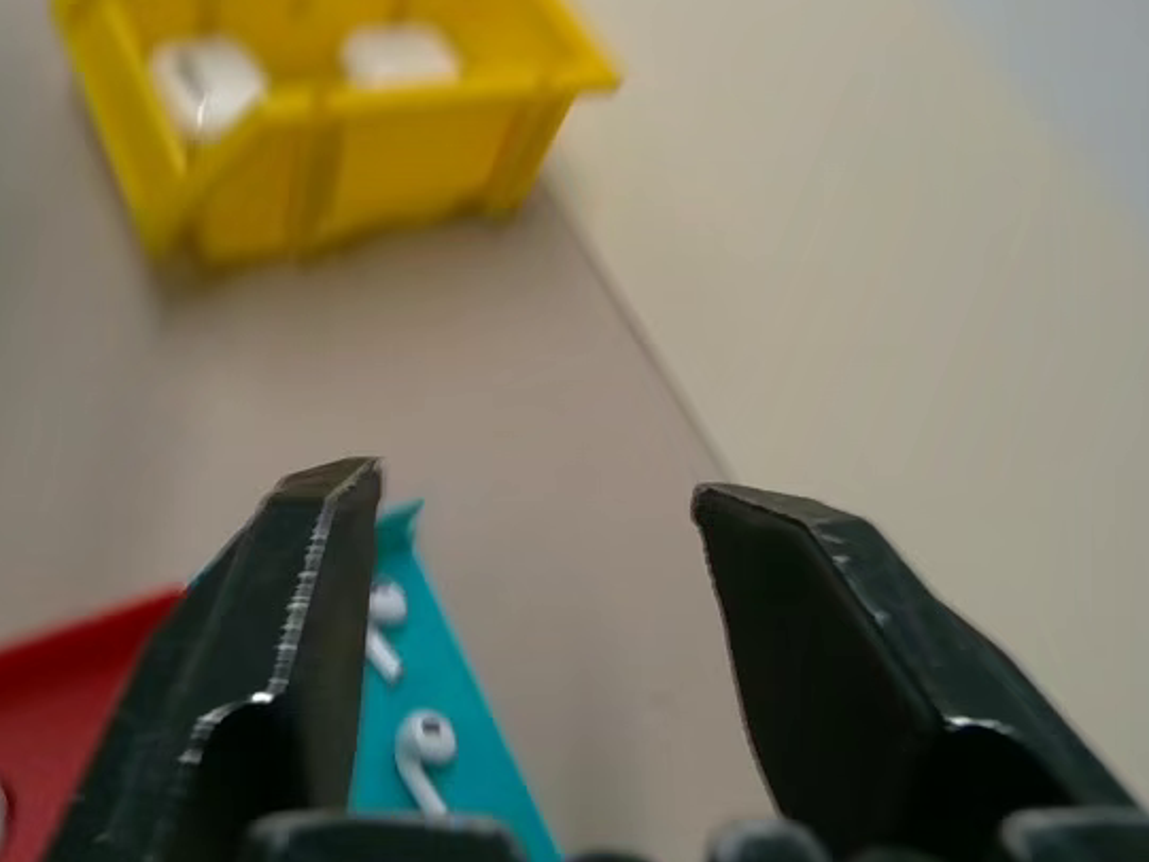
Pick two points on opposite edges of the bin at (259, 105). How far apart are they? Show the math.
Physical span ≈ 17.2 cm
Edges: (88, 105), (570, 105)
Span in pixels = 570 - 88 = 482 px
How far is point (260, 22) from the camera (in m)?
0.322
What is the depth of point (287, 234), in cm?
28.4
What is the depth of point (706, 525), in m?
0.101
